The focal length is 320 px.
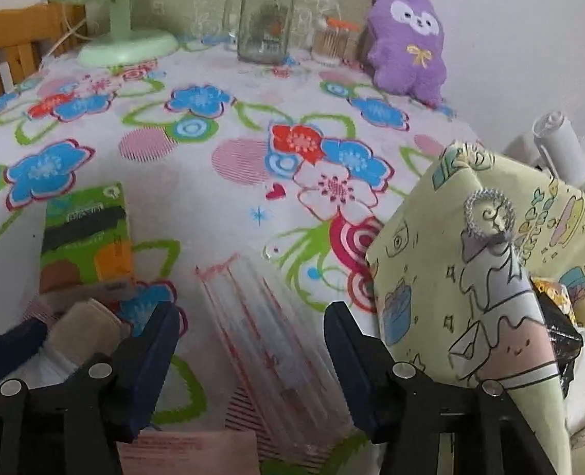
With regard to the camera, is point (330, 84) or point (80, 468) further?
point (330, 84)

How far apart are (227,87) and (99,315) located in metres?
0.30

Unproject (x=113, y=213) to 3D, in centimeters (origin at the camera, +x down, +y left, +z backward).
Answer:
(-1.3, 9.7, -15.3)

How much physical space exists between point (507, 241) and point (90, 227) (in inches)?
7.31

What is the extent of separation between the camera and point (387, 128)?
339mm

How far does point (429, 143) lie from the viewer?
341mm

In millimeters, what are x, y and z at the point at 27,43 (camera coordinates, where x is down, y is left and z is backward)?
(-422, 554, -400)

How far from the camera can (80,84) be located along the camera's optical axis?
1.007ft

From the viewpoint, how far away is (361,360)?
84 millimetres

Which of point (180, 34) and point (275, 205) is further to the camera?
point (180, 34)

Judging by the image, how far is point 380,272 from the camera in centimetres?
16.5

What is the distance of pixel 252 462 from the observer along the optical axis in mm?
107

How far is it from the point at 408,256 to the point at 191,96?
285mm

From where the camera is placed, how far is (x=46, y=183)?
0.19 meters

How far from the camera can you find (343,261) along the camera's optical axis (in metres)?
0.20

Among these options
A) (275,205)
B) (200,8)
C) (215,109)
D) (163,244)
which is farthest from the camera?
(200,8)

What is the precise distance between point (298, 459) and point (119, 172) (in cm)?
22.2

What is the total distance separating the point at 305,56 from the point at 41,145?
1.402 ft

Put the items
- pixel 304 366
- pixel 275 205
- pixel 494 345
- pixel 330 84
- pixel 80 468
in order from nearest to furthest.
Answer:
pixel 80 468 < pixel 494 345 < pixel 304 366 < pixel 275 205 < pixel 330 84

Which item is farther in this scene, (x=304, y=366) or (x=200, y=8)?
(x=200, y=8)

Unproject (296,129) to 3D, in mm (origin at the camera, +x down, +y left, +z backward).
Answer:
(-104, -5, -294)

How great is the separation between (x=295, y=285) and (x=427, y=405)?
11.9 cm

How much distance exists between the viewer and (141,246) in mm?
173
